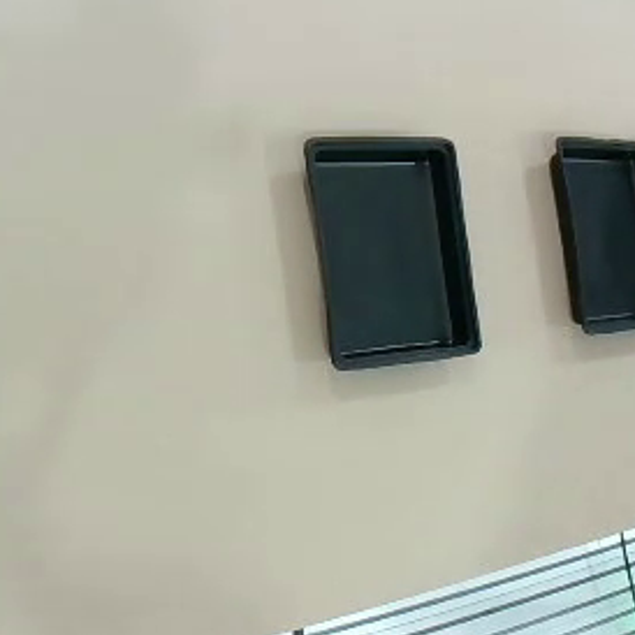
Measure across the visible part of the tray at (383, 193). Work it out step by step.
Real size: about 12.6 cm
Opposite edges: (321, 256), (464, 237)
Apparent size = sqrt((464 - 321)^2 + (256 - 237)^2) = 144 px
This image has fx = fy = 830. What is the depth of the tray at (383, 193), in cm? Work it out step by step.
Depth = focal length * real size / apparent size = 830 * 12.6 / 144 = 72.6 cm
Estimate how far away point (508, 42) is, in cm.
74.7
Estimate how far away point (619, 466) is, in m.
0.81
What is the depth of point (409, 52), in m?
0.70
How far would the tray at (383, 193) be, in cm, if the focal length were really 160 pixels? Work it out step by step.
Depth = focal length * real size / apparent size = 160 * 12.6 / 144 = 14.0 cm
